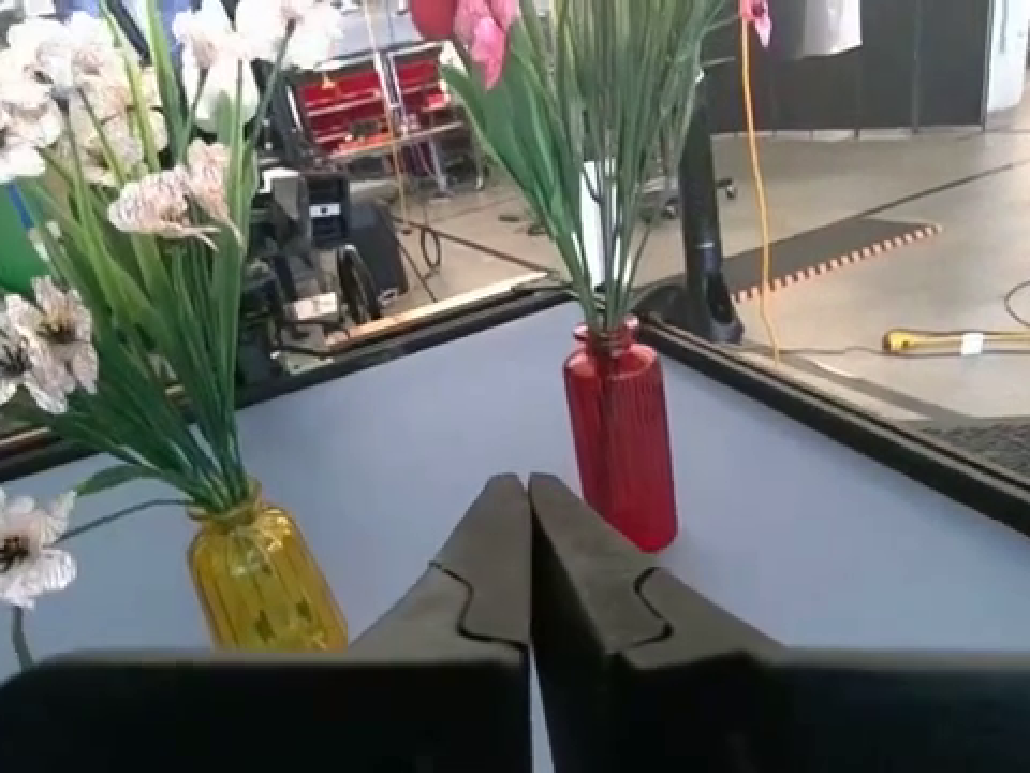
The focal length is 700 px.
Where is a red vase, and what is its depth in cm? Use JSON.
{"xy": [614, 378], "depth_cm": 35.7}
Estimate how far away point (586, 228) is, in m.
0.337
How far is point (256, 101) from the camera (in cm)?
28.0
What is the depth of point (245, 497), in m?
0.336
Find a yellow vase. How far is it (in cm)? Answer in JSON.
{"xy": [267, 600], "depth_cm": 33.4}
